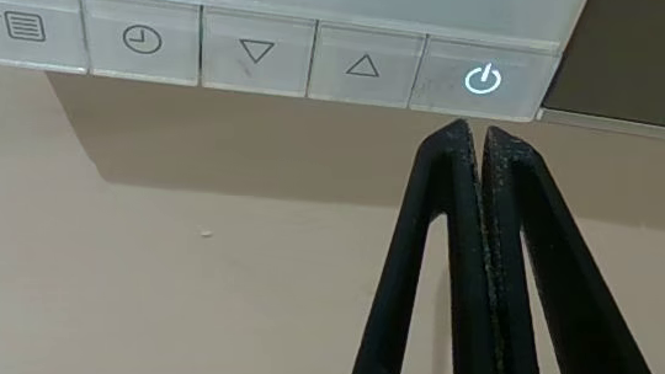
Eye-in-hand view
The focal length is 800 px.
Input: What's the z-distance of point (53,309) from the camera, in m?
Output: 0.204 m
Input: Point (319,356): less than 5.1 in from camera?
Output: Nope
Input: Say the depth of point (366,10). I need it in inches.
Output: 4.6 in
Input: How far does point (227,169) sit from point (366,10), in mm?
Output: 61 mm
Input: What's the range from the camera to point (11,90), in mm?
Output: 151 mm
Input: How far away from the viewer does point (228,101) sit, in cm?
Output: 15.2 cm
